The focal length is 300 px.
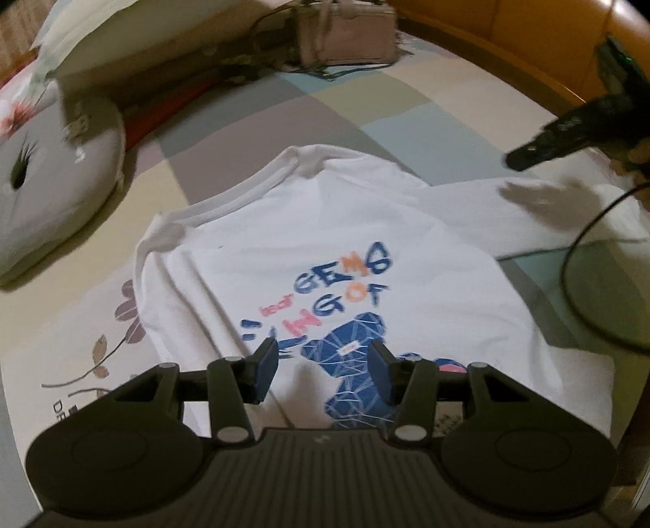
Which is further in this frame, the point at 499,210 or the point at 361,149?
the point at 361,149

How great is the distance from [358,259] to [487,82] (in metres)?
0.561

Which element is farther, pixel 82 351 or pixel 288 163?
pixel 288 163

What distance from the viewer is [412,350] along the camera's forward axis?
0.225 metres

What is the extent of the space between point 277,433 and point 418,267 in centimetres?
22.7

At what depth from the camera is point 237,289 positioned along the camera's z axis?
0.838ft

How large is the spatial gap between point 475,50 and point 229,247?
2.388ft

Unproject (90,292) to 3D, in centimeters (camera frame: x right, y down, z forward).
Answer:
(-24.8, 2.0, 25.8)

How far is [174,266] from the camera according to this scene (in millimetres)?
260

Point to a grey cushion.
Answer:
(52, 183)

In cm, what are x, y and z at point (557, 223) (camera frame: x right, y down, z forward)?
(30.1, -6.3, 29.4)

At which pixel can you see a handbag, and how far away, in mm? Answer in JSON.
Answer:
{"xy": [345, 36], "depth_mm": 427}

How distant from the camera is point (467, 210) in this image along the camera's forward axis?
11.69 inches

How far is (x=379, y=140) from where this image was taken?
0.354 metres

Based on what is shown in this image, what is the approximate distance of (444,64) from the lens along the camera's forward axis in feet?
1.662

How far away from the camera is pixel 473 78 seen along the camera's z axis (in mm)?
482

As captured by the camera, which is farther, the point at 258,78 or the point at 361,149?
the point at 258,78

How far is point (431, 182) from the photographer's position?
318 mm

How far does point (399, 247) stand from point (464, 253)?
66 millimetres

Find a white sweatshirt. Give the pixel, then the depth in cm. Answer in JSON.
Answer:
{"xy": [325, 243], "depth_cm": 27.6}
